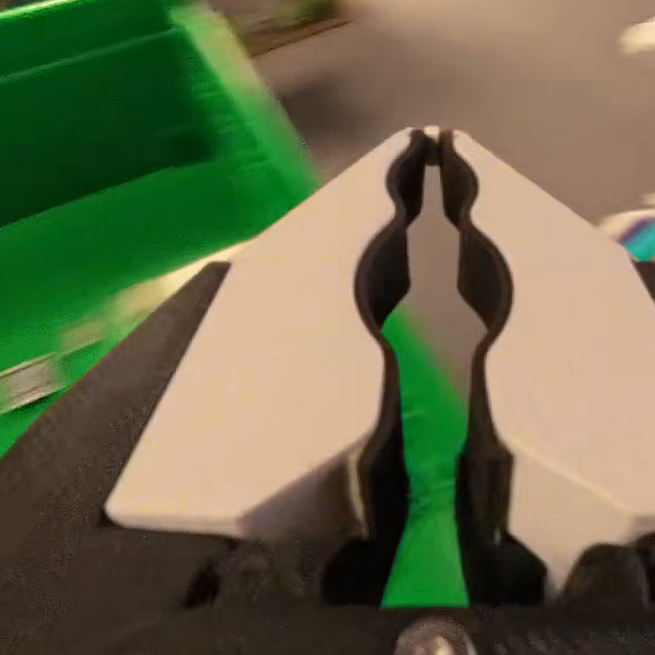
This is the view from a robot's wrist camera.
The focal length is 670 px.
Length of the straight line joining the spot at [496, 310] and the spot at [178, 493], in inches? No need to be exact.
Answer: 2 in
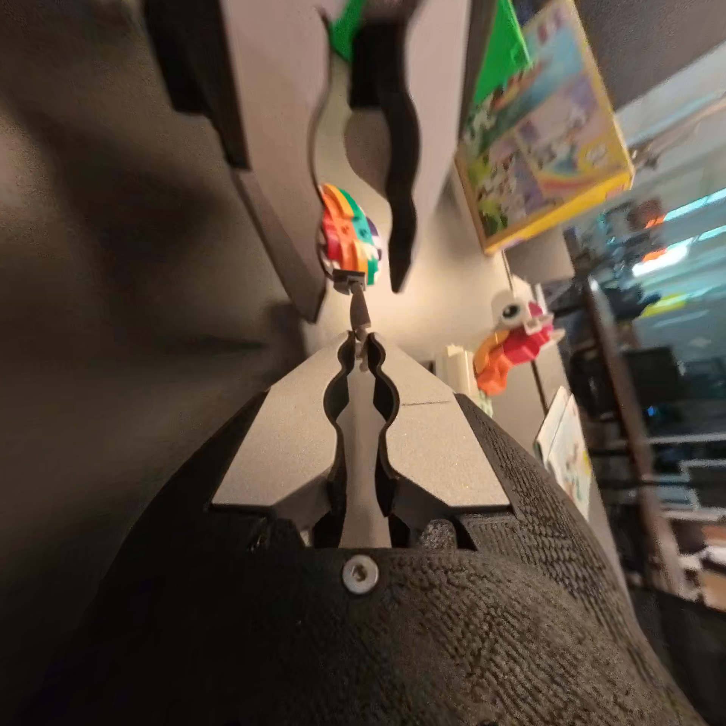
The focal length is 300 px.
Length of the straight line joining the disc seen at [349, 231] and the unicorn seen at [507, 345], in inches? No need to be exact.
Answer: 5 in
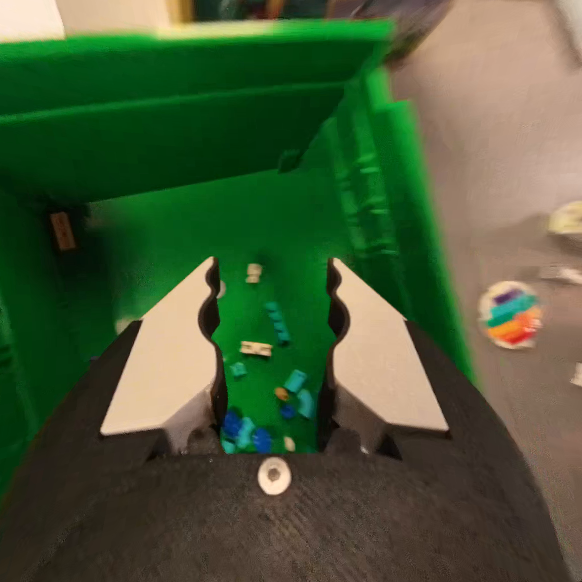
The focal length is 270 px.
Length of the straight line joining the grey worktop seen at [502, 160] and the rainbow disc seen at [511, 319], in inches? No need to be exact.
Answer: 6 in
